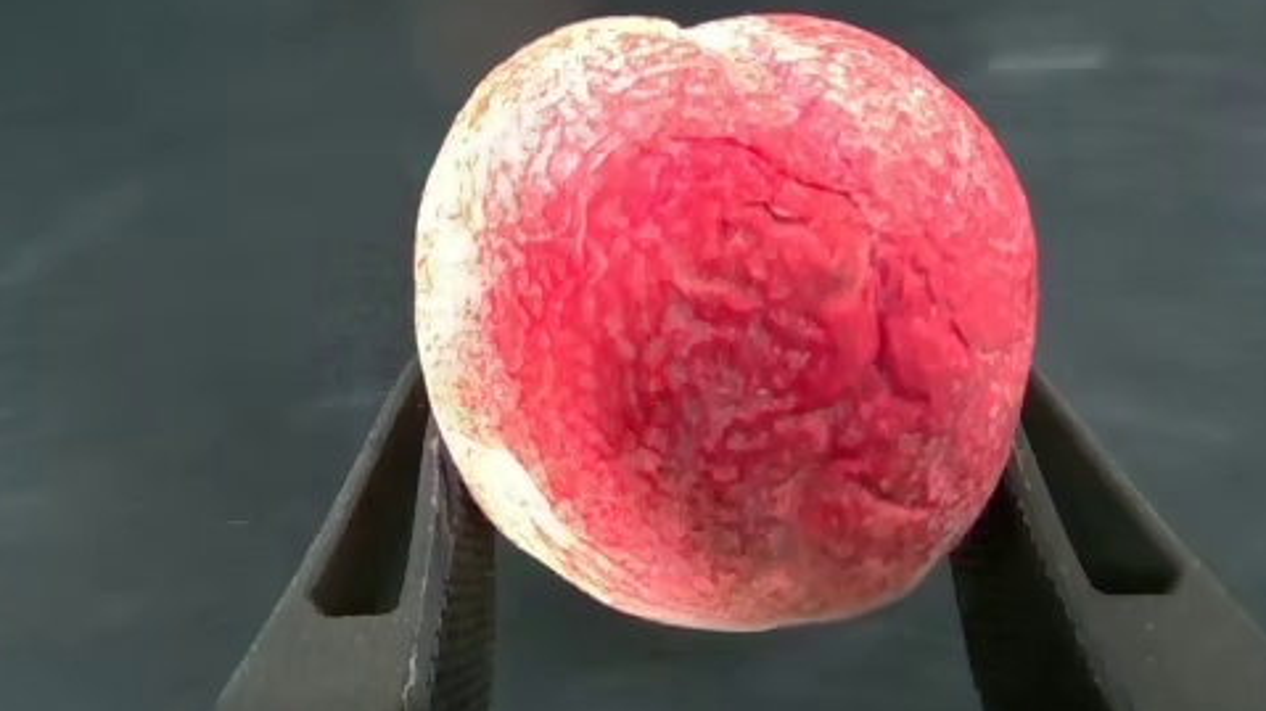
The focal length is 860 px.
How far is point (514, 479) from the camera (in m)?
0.074
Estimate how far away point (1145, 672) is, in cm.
6.8
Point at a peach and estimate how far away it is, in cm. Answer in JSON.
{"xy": [730, 244], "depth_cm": 6.5}
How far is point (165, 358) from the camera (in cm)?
17.2
